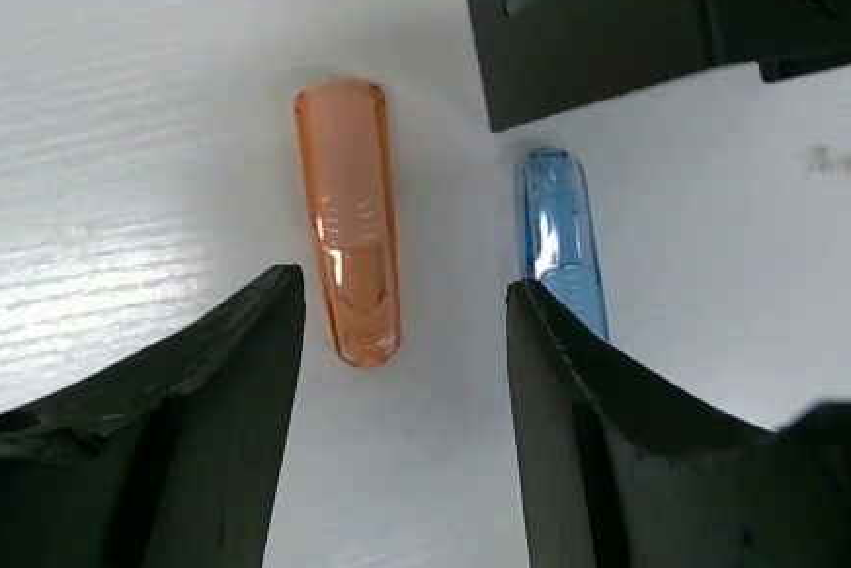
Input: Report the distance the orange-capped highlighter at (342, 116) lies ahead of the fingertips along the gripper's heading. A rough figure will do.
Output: 8 centimetres
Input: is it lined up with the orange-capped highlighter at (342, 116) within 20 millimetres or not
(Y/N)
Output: N
